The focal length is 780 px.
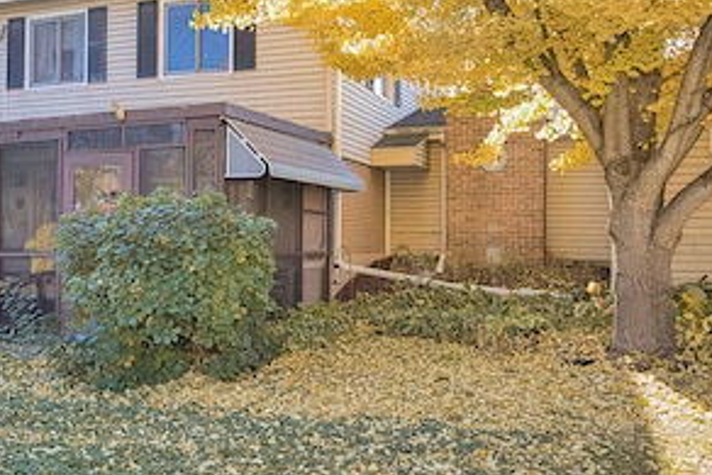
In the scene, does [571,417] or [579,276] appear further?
[579,276]

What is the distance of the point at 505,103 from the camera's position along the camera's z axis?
9.27 m

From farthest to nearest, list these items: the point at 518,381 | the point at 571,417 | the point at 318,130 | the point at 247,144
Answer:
the point at 318,130
the point at 247,144
the point at 518,381
the point at 571,417

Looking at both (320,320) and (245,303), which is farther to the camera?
(320,320)

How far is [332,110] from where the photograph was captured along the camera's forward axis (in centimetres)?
1125

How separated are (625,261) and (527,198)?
514cm

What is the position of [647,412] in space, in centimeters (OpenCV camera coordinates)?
(193, 118, 538)

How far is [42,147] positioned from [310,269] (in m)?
3.85

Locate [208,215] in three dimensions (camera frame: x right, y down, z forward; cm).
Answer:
(-122, -18, 625)

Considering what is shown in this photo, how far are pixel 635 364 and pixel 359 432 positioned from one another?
3092mm

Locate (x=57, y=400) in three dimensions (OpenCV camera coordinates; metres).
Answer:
(-2.22, 1.21, 5.58)

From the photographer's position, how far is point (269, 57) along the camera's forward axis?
11440 millimetres

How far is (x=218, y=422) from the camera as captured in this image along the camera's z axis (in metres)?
5.01

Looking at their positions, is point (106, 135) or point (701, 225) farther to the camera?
point (701, 225)

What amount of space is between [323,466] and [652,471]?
1707 mm

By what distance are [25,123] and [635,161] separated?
6814 millimetres

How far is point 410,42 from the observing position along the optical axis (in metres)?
6.68

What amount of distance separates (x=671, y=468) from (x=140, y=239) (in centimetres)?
402

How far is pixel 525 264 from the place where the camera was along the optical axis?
11.9m

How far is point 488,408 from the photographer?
17.8 ft

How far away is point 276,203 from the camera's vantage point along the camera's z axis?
948 centimetres

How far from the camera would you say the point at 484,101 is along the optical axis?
8425 millimetres

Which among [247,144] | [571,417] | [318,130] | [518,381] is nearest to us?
[571,417]
